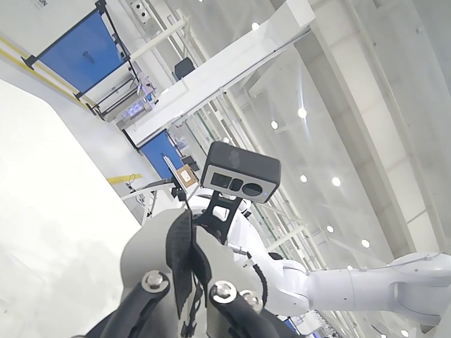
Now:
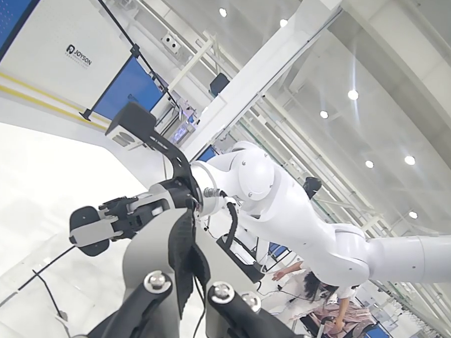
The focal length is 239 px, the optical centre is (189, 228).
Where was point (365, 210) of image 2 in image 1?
[293, 218]
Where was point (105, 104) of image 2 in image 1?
[54, 55]
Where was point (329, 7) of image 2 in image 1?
[299, 23]
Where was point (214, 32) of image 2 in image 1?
[188, 13]
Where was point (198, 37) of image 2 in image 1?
[171, 14]
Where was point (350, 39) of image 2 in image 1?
[310, 60]
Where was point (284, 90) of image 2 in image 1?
[244, 92]
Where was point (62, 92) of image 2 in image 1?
[3, 28]
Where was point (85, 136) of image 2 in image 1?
[24, 87]
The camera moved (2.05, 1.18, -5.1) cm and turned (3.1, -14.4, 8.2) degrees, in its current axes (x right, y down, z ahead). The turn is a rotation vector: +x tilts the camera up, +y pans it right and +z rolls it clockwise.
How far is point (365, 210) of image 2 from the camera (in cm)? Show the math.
Match in image 1: (293, 218)
Lens distortion: small
Corrected for the turn = (293, 218) rotated by (-3.1, 14.4, -8.2) degrees = (372, 209)
Disparity in x = 372 - 365 = 7 px, too small to triangulate
Depth by eye ≈ 506.6 cm
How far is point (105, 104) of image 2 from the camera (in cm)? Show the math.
Match in image 1: (54, 55)
Lens distortion: too large to triangulate
Depth by eye ≈ 343.8 cm
